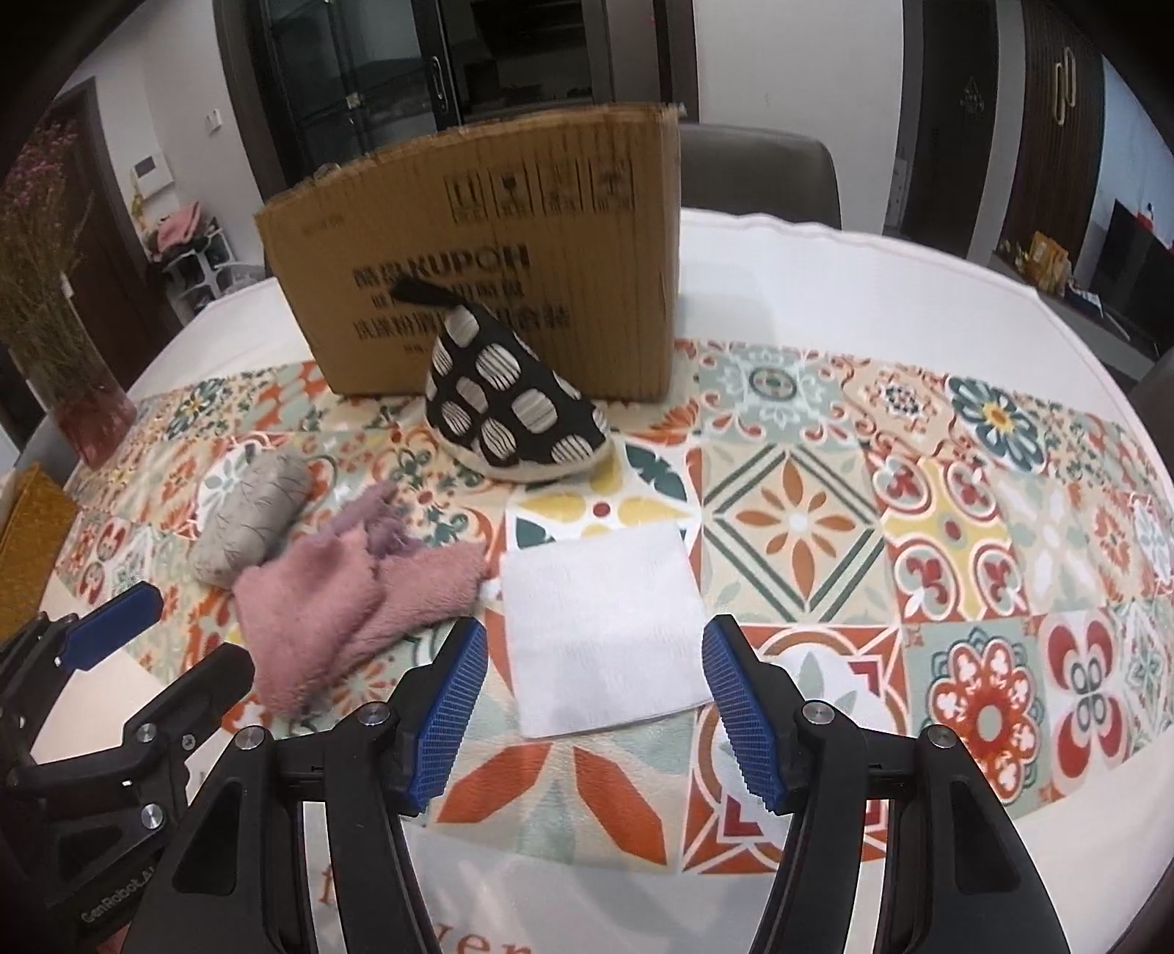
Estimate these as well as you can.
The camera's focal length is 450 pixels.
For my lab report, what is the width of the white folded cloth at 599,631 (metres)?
0.077 metres
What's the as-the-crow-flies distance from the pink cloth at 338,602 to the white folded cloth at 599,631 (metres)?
0.109 metres
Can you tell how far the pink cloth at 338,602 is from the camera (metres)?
0.165 metres
